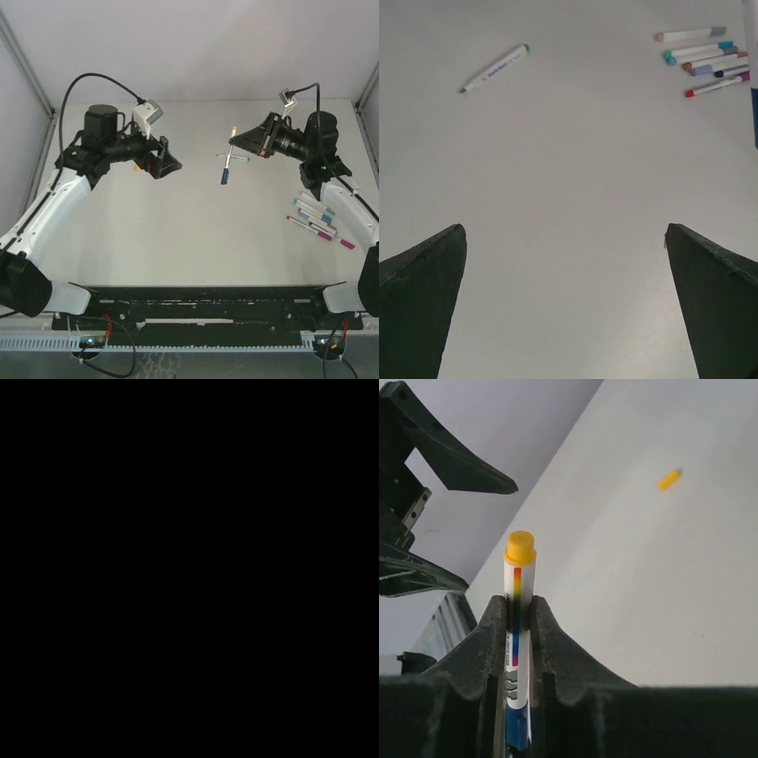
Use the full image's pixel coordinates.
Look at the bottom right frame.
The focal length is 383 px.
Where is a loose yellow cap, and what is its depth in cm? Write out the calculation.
Pixel: (670, 479)
Edges: (659, 489), (681, 469)
Size in pixels = sqrt((681 - 659)**2 + (489 - 469)**2) = 30 px
True size ~ 3.9 cm
Depth = focal length * true size / size in pixels = 383 * 3.9 / 30 = 49.8 cm
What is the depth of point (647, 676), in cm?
42.8
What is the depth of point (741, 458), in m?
0.445
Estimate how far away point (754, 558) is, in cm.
38.8
